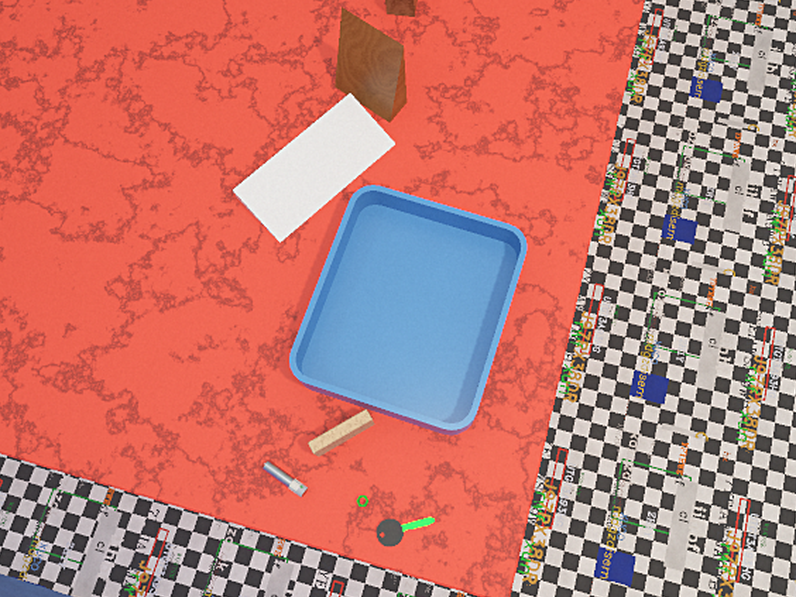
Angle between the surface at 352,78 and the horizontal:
72°
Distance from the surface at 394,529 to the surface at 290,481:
102 mm
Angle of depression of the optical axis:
72°
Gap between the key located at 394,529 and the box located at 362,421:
78 mm
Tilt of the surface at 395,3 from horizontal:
90°
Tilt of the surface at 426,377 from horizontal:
0°
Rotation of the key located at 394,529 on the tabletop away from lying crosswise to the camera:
24°
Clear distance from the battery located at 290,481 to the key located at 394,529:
71 mm
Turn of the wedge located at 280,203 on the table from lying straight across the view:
43°
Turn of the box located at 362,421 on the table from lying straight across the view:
30°
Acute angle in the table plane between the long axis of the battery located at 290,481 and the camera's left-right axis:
34°
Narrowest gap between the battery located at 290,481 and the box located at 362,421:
27 mm
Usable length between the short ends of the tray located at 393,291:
192 mm
